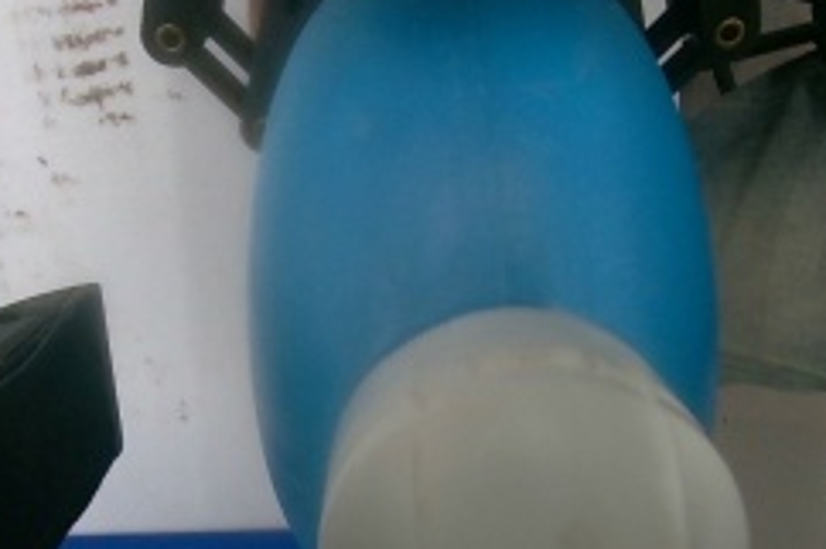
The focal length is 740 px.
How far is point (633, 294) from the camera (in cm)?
6.1
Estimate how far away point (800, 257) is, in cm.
42.8
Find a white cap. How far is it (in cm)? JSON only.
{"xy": [534, 523], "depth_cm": 4.4}
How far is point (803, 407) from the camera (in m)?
1.069
